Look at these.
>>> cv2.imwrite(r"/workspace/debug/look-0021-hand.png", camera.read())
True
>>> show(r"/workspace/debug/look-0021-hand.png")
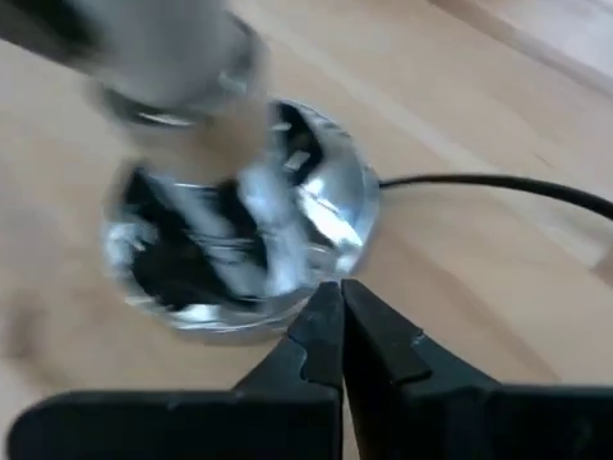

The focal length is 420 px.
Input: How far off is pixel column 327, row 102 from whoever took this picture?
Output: 188 millimeters
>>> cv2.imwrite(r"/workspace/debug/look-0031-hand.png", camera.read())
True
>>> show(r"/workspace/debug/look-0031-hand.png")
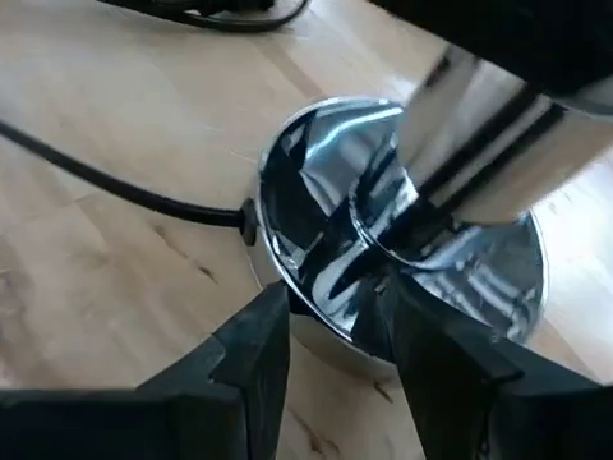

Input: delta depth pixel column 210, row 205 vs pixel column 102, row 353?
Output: 30 millimeters
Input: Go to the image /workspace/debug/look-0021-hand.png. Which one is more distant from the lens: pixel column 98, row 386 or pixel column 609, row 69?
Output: pixel column 609, row 69
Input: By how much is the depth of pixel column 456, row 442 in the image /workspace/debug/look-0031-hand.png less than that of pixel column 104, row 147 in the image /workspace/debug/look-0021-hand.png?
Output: 112 millimeters
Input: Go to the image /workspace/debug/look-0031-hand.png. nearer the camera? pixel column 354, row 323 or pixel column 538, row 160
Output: pixel column 538, row 160
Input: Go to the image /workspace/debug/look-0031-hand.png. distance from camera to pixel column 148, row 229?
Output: 117 millimeters
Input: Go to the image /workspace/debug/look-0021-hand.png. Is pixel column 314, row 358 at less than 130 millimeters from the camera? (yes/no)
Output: yes
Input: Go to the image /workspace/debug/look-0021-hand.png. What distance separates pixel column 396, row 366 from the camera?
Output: 64 millimeters
